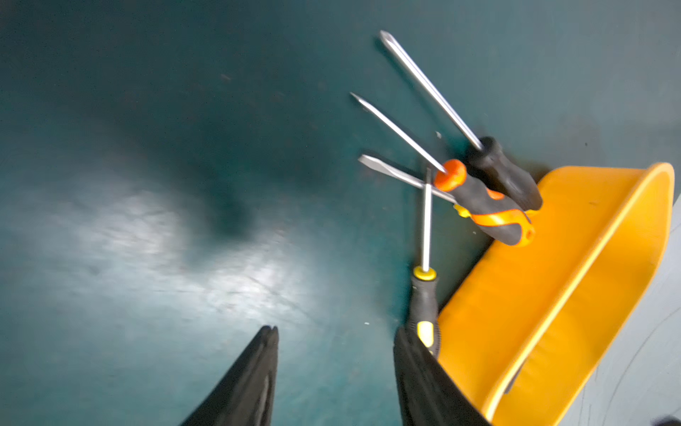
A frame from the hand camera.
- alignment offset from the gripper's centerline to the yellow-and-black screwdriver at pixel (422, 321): Right 6.3cm, down 6.2cm.
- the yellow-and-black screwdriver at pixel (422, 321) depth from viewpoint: 17.6cm.
